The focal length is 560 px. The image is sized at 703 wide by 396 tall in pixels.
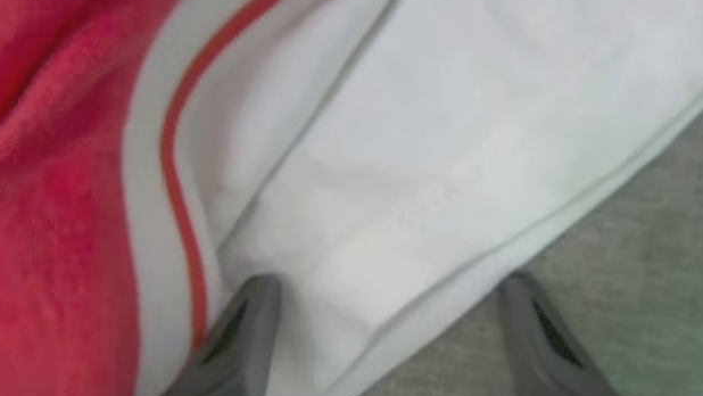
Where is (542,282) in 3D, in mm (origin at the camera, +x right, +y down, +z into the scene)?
(32, 14, 91)

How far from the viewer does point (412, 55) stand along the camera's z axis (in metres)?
0.098

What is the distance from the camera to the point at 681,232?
8.6 centimetres

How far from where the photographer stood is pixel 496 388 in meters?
0.092

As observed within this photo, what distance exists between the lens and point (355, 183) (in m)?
0.100

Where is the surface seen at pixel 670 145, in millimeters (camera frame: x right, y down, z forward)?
(51, -9, 88)

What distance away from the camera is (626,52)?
8.9cm

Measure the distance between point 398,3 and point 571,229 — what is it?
4.9 centimetres

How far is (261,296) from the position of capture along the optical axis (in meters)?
0.096

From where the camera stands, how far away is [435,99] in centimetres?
9.7

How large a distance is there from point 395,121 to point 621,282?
4.7cm

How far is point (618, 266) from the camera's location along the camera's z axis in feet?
0.289

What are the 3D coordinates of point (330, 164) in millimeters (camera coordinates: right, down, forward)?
(-4, -6, 102)

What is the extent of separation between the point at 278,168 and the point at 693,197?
71mm

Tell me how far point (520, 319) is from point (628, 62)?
0.045 meters

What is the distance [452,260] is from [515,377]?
2.2 centimetres

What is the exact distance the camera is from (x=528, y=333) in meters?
0.083

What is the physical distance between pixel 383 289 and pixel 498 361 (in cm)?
2.3
